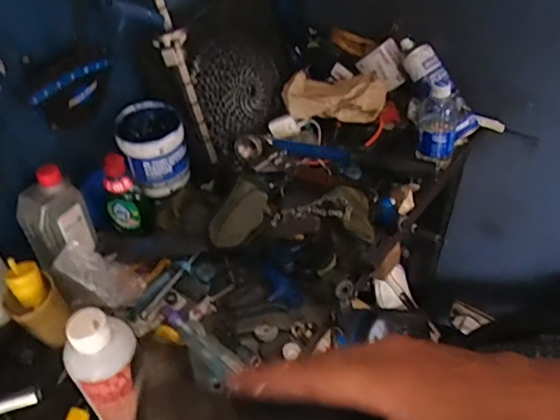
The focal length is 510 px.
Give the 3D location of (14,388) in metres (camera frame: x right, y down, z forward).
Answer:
(-0.336, 0.226, 0.651)

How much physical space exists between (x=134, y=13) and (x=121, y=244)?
0.35 m

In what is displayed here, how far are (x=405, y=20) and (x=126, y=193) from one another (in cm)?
62.0

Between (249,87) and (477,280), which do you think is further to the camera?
(477,280)

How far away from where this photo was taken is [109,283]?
0.70 metres

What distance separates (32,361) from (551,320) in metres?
1.09

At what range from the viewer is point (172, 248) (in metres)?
0.79

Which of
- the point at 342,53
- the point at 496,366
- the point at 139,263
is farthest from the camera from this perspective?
the point at 342,53

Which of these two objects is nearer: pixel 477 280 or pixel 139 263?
pixel 139 263

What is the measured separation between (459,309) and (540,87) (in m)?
0.64

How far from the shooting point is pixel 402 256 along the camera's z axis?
1353 millimetres

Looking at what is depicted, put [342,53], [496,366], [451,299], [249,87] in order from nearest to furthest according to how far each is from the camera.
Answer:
1. [496,366]
2. [249,87]
3. [342,53]
4. [451,299]

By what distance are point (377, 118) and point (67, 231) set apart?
1.857 feet

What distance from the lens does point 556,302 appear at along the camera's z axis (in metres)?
1.16

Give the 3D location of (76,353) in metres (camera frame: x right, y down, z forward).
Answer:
(-0.202, 0.143, 0.513)

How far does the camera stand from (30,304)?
0.67 meters

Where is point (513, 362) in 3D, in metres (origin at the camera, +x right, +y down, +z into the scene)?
(0.143, 0.094, 0.316)

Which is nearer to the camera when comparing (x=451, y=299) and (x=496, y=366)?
(x=496, y=366)

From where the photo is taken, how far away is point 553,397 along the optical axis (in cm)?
30.0

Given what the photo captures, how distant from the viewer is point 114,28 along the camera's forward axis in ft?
2.33

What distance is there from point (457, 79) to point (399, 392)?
35.12 inches

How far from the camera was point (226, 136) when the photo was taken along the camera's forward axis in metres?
0.92

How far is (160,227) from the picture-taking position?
80.3 cm
